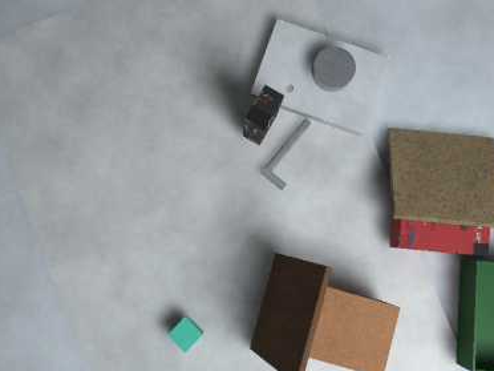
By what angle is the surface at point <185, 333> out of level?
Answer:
0°.
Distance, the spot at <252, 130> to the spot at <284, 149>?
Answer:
6.6 cm.
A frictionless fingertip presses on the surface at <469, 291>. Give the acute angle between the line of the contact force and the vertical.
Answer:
89°.
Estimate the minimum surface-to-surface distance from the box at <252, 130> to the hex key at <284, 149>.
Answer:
1.9 cm.
